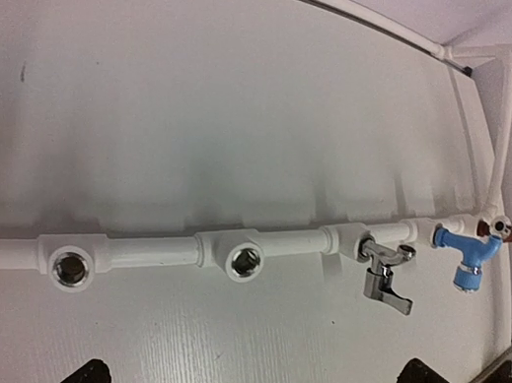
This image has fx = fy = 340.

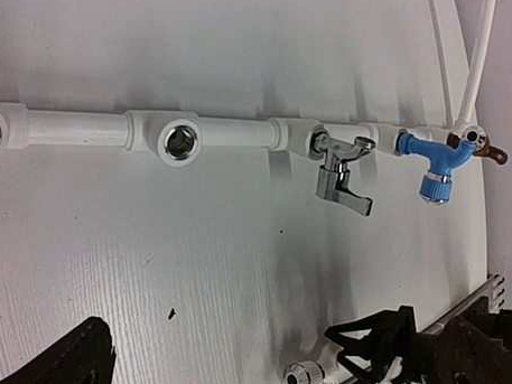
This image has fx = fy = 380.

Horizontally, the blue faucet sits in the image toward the right.
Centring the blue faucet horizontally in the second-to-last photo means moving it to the left.
